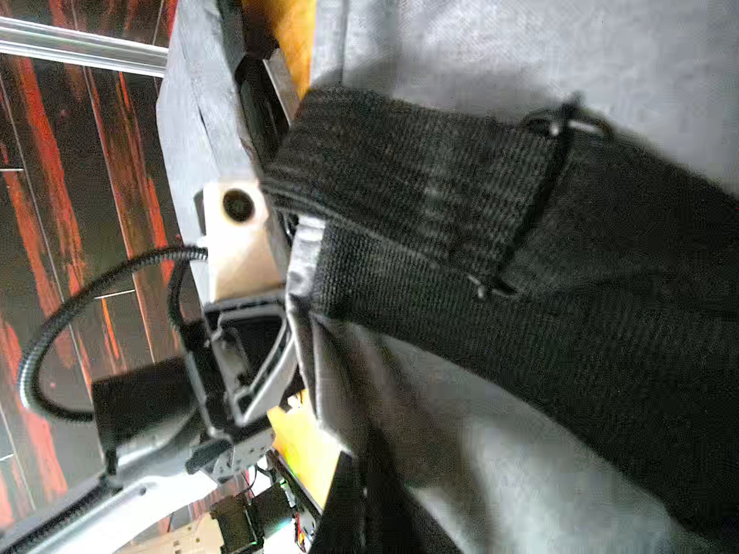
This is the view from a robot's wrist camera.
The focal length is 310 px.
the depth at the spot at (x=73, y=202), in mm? 567 millimetres
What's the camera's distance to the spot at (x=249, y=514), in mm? 473 millimetres
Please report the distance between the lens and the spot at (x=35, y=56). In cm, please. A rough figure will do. 51 centimetres
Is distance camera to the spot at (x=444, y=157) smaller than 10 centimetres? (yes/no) yes
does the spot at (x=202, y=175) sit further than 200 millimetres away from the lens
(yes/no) yes
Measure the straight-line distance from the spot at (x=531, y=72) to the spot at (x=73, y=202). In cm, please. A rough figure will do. 79 centimetres
